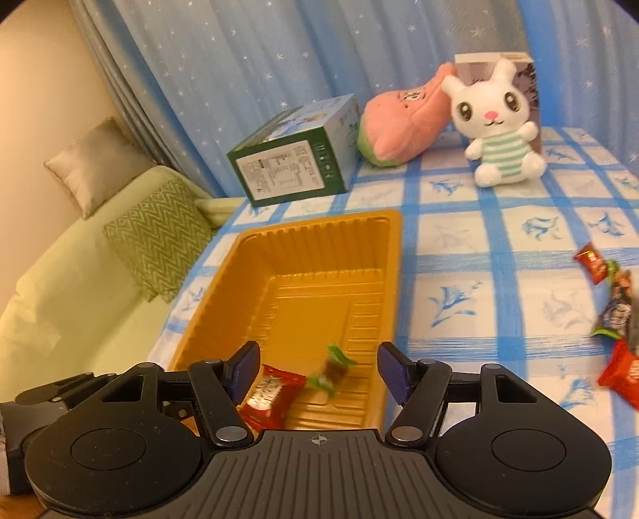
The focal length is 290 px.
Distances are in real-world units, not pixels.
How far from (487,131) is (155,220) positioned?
1.123 meters

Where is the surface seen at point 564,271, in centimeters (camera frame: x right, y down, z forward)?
(26.9, -0.5, 24.5)

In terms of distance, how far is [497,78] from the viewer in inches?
11.79

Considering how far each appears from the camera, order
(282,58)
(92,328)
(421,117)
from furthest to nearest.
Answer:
(92,328), (282,58), (421,117)

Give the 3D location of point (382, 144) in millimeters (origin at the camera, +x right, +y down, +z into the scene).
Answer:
(104, -212, 439)

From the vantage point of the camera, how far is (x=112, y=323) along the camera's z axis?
1.061 metres

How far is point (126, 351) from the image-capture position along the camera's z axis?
96.0cm

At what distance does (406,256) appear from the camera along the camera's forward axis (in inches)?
13.74

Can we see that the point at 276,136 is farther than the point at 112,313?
No

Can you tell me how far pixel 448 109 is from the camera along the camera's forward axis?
1.346ft

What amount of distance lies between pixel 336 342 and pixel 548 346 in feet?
0.698

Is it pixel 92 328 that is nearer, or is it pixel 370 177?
pixel 370 177

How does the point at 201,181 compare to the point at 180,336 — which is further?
the point at 201,181

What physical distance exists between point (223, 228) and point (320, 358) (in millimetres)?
382

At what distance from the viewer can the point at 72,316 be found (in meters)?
0.905

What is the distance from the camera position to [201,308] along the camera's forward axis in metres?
0.312

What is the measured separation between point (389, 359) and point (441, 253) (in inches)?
10.09

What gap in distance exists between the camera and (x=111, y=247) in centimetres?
101.6

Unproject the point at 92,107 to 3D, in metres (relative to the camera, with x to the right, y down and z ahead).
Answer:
(-1.168, -0.874, 1.028)

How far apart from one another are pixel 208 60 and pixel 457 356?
113.1 cm

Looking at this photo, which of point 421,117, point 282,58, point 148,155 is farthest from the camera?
point 148,155

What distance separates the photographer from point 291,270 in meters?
0.395

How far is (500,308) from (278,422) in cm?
23.8
